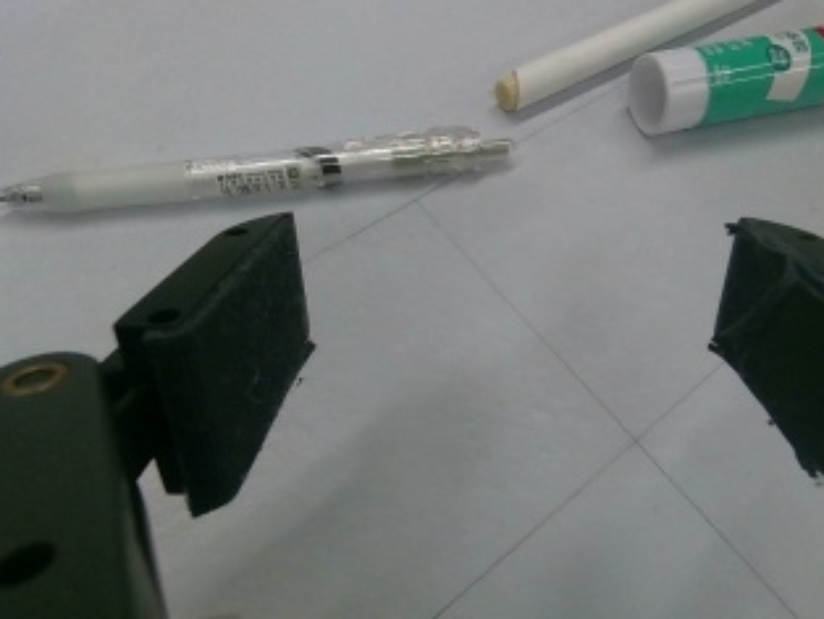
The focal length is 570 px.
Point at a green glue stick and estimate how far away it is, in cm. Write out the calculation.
Position in the image: (730, 79)
Edge pixels: (772, 34), (786, 111)
Apparent size = sqrt((786 - 772)**2 + (111 - 34)**2) = 78 px
Physical size ~ 2.4 cm
Depth = focal length * physical size / apparent size = 570 * 2.4 / 78 = 17.5 cm
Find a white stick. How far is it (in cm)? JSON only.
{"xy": [597, 53], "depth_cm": 19.5}
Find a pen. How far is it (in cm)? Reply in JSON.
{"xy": [444, 150], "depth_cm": 17.3}
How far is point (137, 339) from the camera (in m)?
0.07
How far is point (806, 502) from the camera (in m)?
0.13
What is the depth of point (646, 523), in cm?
12.9
